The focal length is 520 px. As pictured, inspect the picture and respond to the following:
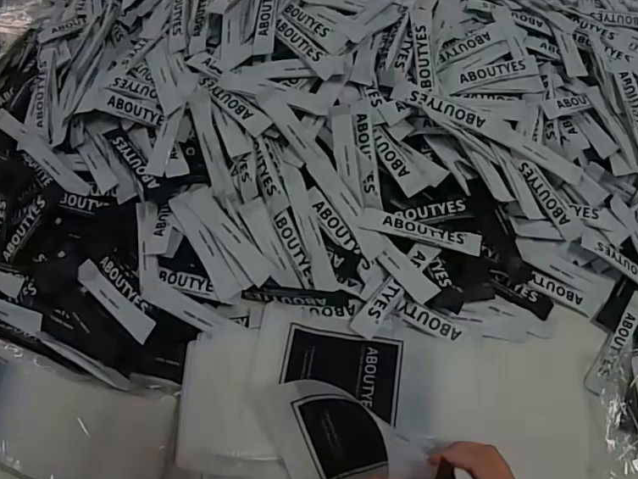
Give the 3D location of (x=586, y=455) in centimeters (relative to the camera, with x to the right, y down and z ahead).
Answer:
(23.6, 20.8, 40.5)

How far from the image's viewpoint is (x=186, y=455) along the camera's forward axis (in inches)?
16.62

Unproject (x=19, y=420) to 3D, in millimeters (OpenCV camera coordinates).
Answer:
(-280, 170, 401)

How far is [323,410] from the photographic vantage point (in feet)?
1.32

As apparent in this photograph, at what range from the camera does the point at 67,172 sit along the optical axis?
1.778ft

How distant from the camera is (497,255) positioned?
500mm

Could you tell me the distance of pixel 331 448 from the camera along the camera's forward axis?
40.3 centimetres

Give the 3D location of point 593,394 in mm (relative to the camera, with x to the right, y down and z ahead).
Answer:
(258, 159, 440)

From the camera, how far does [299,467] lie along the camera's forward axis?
40.8cm

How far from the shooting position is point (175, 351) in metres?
0.47

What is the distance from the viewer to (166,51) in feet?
1.85

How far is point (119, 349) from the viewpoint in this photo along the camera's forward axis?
1.498ft
